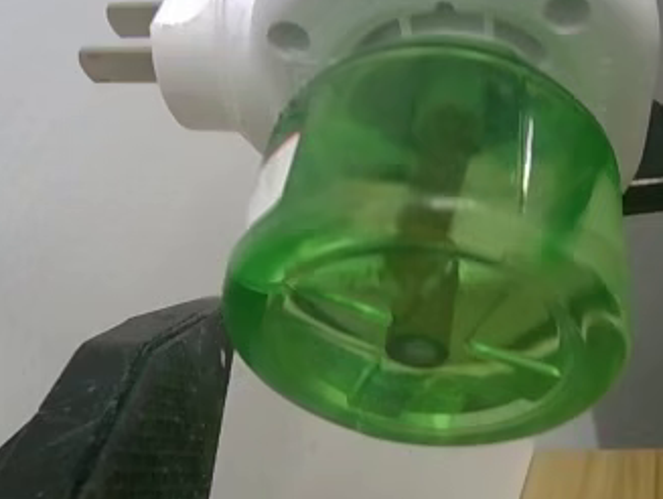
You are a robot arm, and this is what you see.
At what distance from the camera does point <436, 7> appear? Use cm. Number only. 9.4
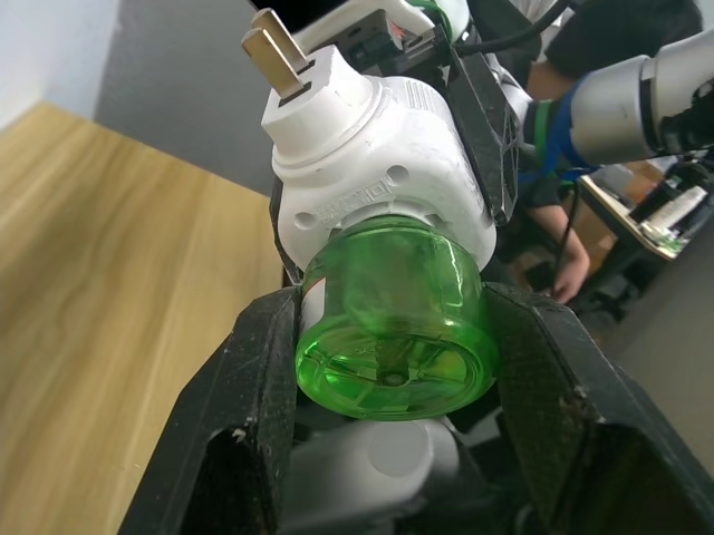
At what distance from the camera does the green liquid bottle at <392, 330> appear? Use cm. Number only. 8.0
